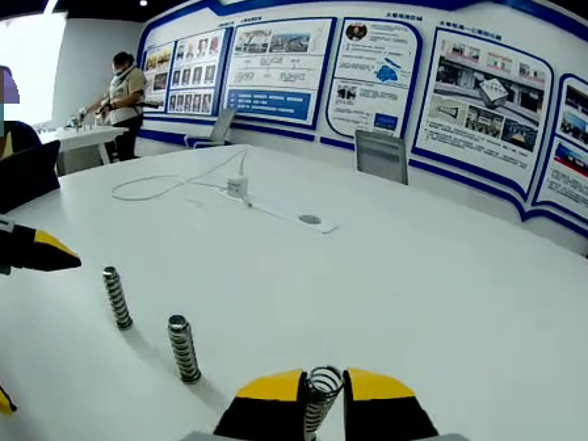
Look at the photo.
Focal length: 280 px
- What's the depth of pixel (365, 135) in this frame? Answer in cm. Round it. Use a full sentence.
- The depth of pixel (365, 135) is 139 cm.
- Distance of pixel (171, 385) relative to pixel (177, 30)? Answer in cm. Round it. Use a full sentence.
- The 3D distance between pixel (177, 30) and pixel (171, 385) comes to 421 cm.
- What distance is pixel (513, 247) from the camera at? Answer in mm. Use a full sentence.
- Pixel (513, 247) lies at roughly 525 mm from the camera.
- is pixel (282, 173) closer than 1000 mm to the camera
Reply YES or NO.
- YES
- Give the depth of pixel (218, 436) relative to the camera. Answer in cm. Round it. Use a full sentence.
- In camera coordinates, pixel (218, 436) has a depth of 5 cm.
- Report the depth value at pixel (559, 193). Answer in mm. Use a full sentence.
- Seen from the camera, pixel (559, 193) lies at a depth of 1316 mm.
